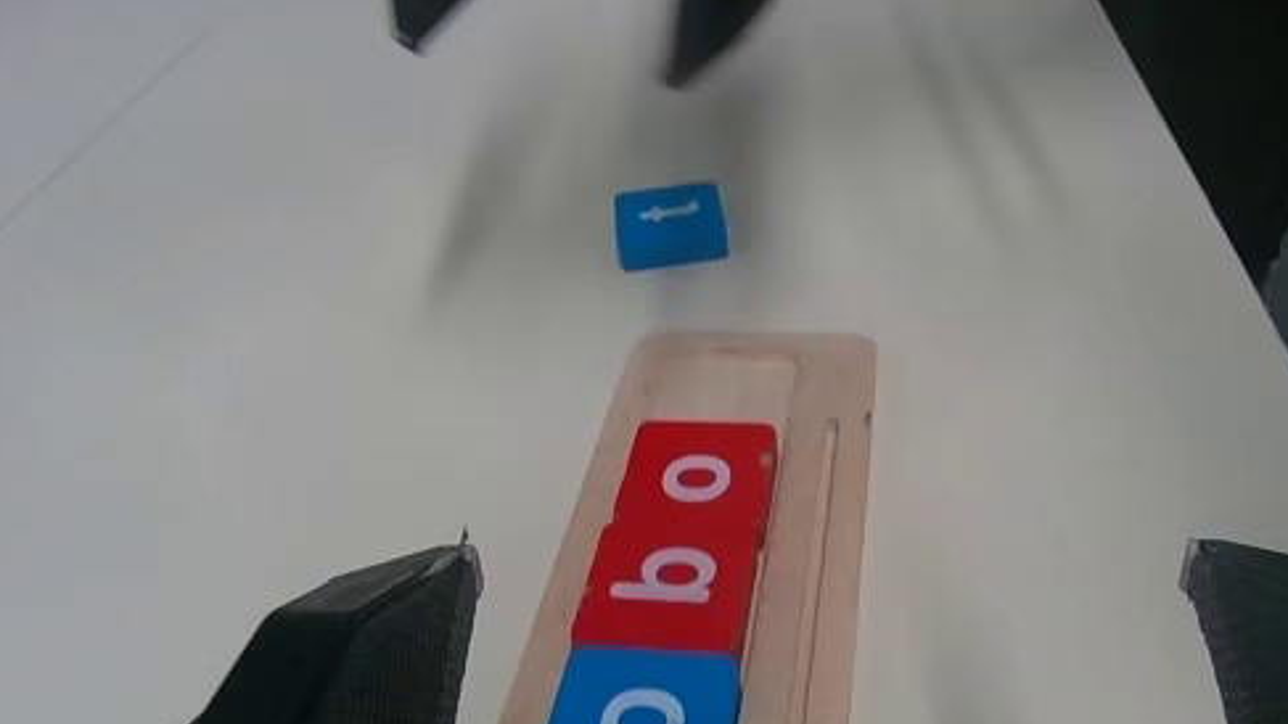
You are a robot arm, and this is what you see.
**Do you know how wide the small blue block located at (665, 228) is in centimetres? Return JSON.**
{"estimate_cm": 2.9}

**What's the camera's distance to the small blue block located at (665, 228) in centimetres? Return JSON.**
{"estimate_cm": 28.8}

